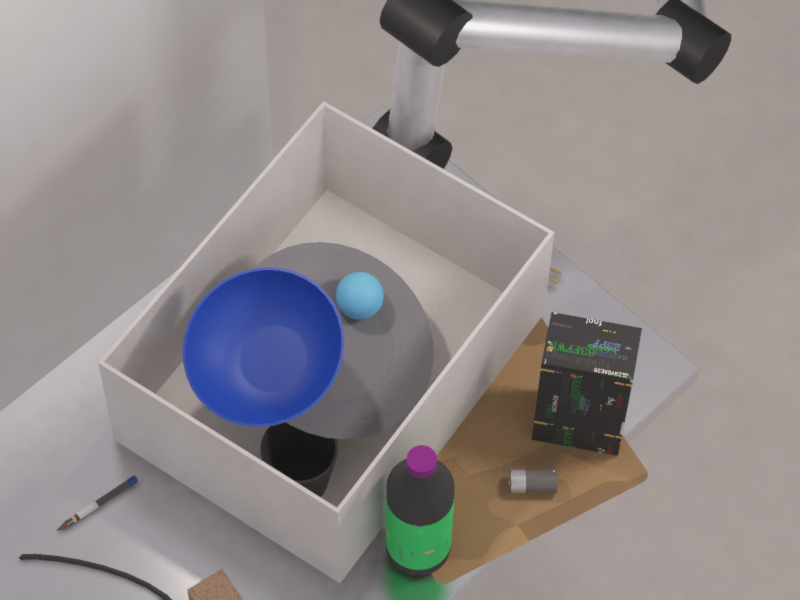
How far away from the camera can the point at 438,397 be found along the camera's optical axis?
7.873 feet

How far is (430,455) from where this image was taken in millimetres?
2290

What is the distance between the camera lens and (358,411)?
2.46m

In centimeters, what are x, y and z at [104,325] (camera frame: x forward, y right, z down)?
(309.2, -39.4, 3.4)

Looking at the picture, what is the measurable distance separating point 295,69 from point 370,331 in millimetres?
1300

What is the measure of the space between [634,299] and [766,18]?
591 mm

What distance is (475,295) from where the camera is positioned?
2.62m

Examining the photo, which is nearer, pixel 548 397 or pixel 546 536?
pixel 548 397

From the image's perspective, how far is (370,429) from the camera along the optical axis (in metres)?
2.46

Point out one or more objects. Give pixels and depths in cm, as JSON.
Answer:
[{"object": "battery", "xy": [533, 481], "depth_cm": 247.5}, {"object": "box", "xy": [585, 383], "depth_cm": 239.9}]

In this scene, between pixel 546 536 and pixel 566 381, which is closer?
pixel 566 381

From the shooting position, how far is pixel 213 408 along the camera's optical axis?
93.40 inches

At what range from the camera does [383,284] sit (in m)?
2.53

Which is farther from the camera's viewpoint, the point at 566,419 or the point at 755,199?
the point at 755,199

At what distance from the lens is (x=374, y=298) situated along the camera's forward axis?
247.8cm

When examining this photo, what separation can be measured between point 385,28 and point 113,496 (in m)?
0.58

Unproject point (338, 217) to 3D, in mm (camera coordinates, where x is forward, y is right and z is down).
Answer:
(2671, -71, -95)

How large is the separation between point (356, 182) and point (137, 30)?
31.3 centimetres
